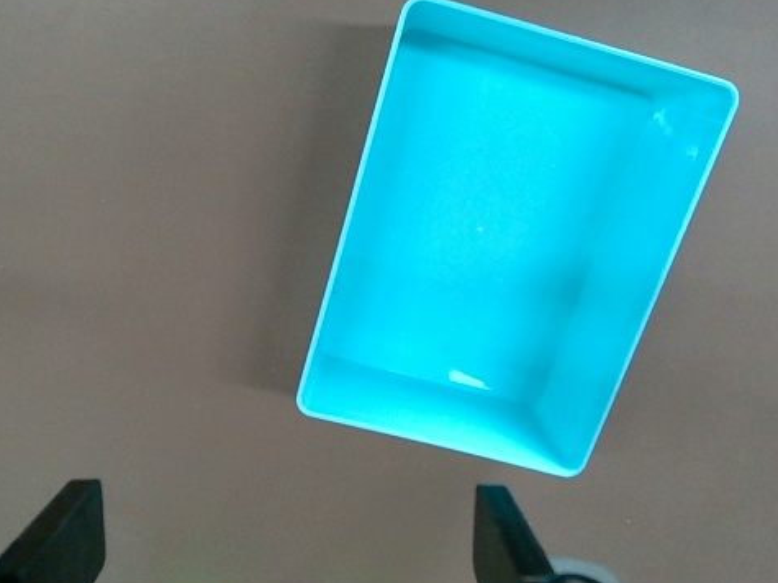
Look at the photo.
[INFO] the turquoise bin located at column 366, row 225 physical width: 9.9 inches
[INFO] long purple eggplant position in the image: not found
